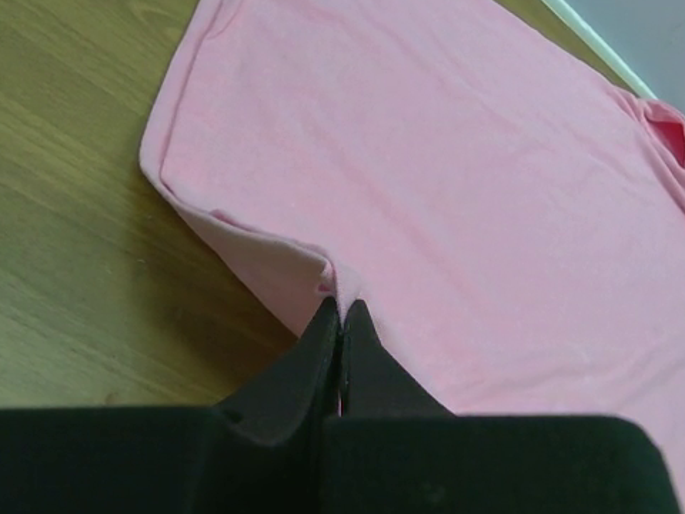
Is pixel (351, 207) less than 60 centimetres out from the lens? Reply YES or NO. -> YES.
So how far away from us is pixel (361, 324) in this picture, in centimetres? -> 12.3
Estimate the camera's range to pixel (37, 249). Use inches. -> 9.4
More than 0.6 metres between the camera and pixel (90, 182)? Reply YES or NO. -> NO.
